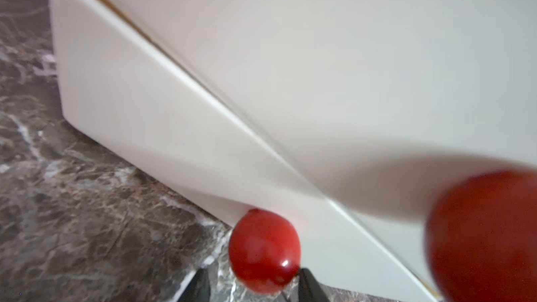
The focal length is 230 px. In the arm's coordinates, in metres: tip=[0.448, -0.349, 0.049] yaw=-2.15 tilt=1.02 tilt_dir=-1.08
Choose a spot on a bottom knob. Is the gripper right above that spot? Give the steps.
Bottom knob: pixel (264, 252)
Where the gripper would land: (253, 280)
Error right in the image ≈ -0.006 m (as if seen from straight overhead; perspective puts the point's pixel right of the landing spot)
Error up in the image ≈ 0.011 m
Image right, in the arm's axes = (cos(yaw), sin(yaw)) = (cos(-2.15), sin(-2.15)) = (-0.547, -0.837)
Image up, in the arm's axes = (-sin(yaw), cos(yaw)) = (0.837, -0.547)
Move = error right * image right + error up * image up = -0.006 * (-0.547, -0.837) + 0.011 * (0.837, -0.547) = (0.012, -0.001) m
Goal = tip + move = (0.448, -0.349) + (0.012, -0.001) = (0.460, -0.350) m
Length of the move = sqrt(0.012^2 + (-0.001)^2) = 0.012 m
Lined up (within 0.02 m)? 0.012 < 0.02, so yes
